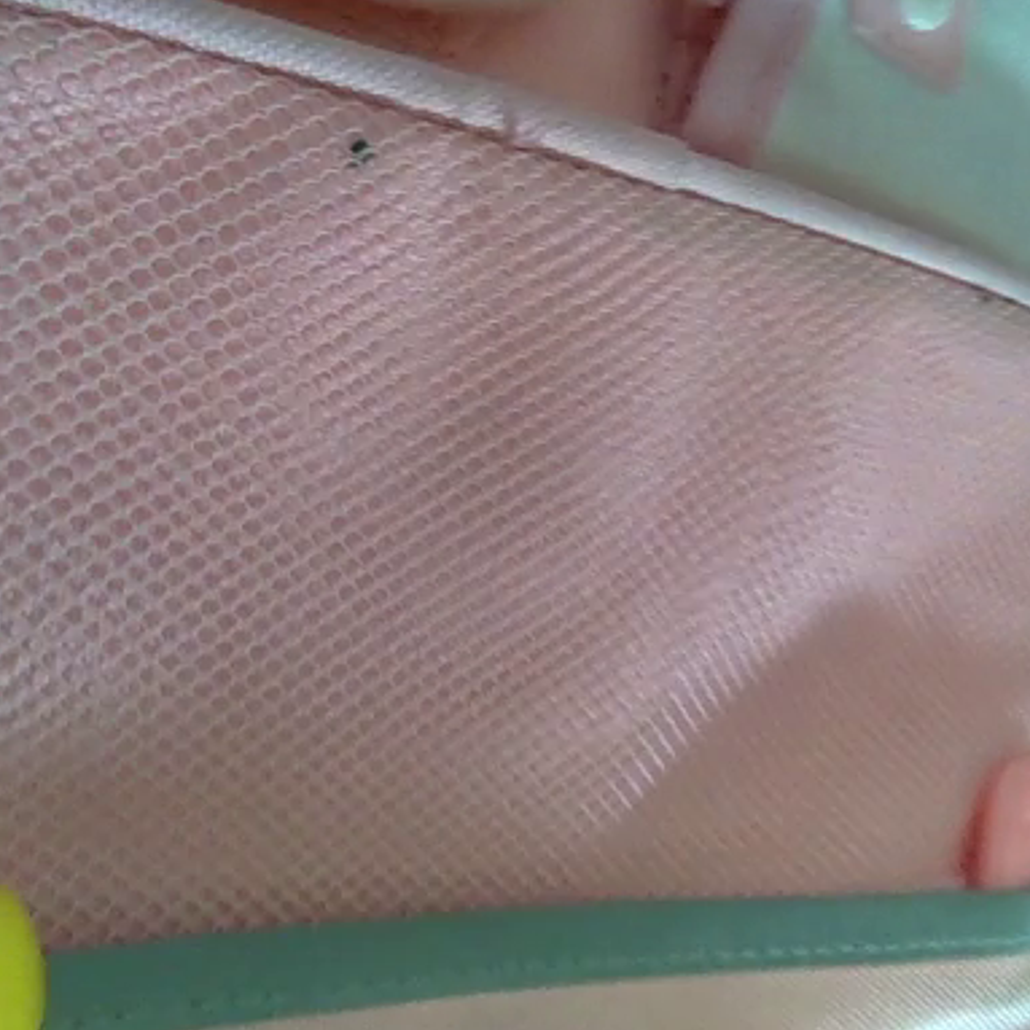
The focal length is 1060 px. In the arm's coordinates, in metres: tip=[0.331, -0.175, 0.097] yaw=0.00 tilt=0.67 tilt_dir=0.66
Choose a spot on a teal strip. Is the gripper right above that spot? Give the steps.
Teal strip: at (165, 988)
Where the gripper would land: (439, 853)
Offset right in the image ≈ -0.029 m
Offset up in the image ≈ -0.008 m
Image right, in the arm's axes = (cos(yaw), sin(yaw)) = (cos(0.00), sin(0.00)) = (1.000, 0.000)
Image up, in the arm's axes = (-sin(yaw), cos(yaw)) = (0.000, 1.000)
Move = offset right · image right + offset up · image up = -0.029 · (1.000, 0.000) + (-0.008) · (0.000, 1.000) = (-0.029, -0.008) m
Target = tip + move = (0.331, -0.175) + (-0.029, -0.008) = (0.302, -0.183) m
Length of the move = √((-0.029)² + (-0.008)²) = 0.030 m
Lined up (within 0.02 m)? 0.030 ≥ 0.02, so no
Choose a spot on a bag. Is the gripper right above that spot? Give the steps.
Bag: at (531, 601)
Where the gripper would land: (439, 853)
Offset right in the image ≈ 0.011 m
Offset up in the image ≈ 0.027 m
Image right, in the arm's axes = (cos(yaw), sin(yaw)) = (cos(0.00), sin(0.00)) = (1.000, 0.000)
Image up, in the arm's axes = (-sin(yaw), cos(yaw)) = (0.000, 1.000)
Move = offset right · image right + offset up · image up = 0.011 · (1.000, 0.000) + 0.027 · (0.000, 1.000) = (0.011, 0.027) m
Target = tip + move = (0.331, -0.175) + (0.011, 0.027) = (0.342, -0.148) m
Length of the move = √(0.011² + 0.027²) = 0.029 m
Lined up (within 0.02 m)? 0.029 ≥ 0.02, so no
